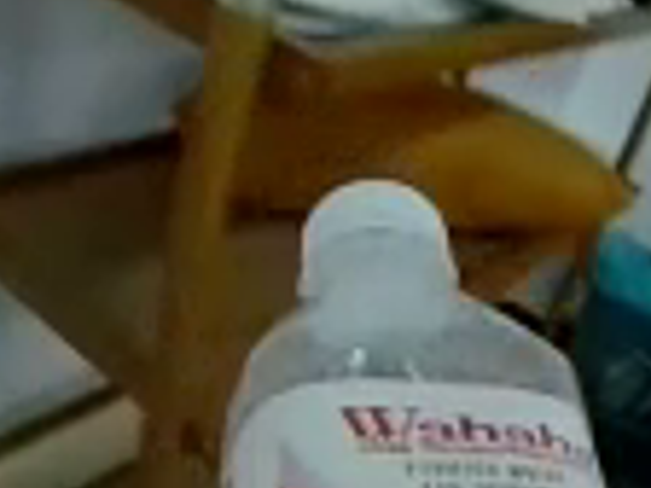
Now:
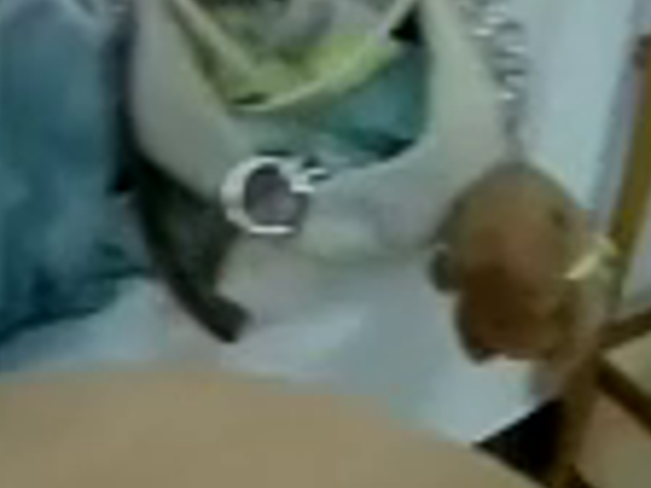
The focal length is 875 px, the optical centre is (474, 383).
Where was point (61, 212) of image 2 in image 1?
out of view
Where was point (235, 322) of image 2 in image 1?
out of view
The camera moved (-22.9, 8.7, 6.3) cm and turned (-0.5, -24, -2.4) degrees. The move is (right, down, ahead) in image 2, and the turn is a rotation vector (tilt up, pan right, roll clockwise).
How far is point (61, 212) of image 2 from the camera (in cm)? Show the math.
Match in image 1: out of view, so can't triangulate
Estimated depth ≈ 36.6 cm
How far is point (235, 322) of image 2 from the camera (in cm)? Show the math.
Match in image 1: out of view, so can't triangulate
Estimated depth ≈ 42.0 cm
